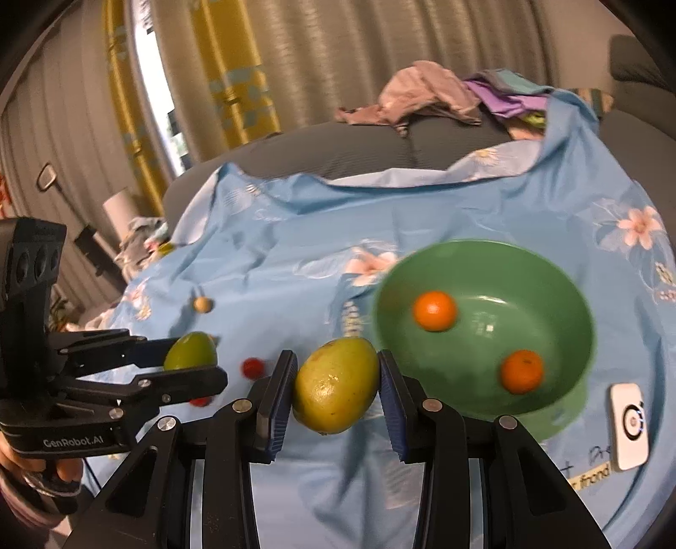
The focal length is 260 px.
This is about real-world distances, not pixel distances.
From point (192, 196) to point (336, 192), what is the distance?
1.429 ft

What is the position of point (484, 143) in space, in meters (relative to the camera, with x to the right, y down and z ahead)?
(0.354, -0.353, 0.479)

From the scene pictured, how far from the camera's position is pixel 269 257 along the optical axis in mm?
467

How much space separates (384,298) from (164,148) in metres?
1.194

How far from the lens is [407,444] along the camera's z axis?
0.066 m

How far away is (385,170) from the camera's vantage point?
21.91 inches

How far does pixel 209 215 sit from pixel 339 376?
27.85 inches

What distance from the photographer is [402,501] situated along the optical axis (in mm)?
146

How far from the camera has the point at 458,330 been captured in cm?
26.1

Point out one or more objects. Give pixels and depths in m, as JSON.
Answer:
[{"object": "yellow-green mango", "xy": [336, 386], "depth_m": 0.093}]

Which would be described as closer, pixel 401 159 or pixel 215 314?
pixel 215 314

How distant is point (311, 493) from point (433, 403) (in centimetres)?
15.0

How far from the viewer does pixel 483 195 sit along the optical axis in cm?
42.4

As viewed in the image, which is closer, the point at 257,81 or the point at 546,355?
the point at 546,355

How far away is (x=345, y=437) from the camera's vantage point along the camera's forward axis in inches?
6.94

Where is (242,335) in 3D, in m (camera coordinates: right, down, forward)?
(-0.131, 0.062, 0.340)

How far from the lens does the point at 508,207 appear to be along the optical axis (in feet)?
1.372

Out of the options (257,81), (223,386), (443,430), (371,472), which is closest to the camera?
(443,430)
